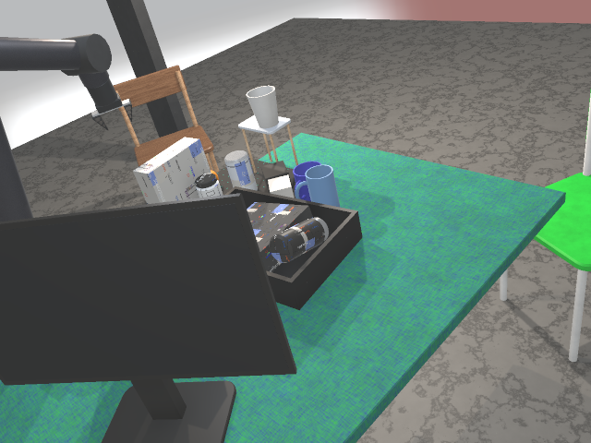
- What is the distance between the camera and the can seen at x=240, y=170 in meters? Just the number.
= 1.45
- How much more depth does pixel x=151, y=195 have than pixel x=137, y=418 in meters? Just the number.
= 0.39
- what is distance of the jar seen at x=298, y=239 to the camera
(in meters) Just the number.
= 1.12
- Is pixel x=319, y=282 at a shallower depth than the cup seen at x=264, y=105?
= yes
- Tell me how far it is between the cup seen at x=264, y=105 and the jar seen at x=298, y=239. (in meters) Just the number.
= 0.48
- I want the depth gap: how far behind the mug seen at x=320, y=186 is pixel x=516, y=171 in meters? Just the number.
= 1.71
- Between pixel x=277, y=389 and pixel x=173, y=101, which is nearer the lens?
= pixel x=277, y=389
- 6 m — is pixel x=508, y=76 closer than that to the camera?
= yes
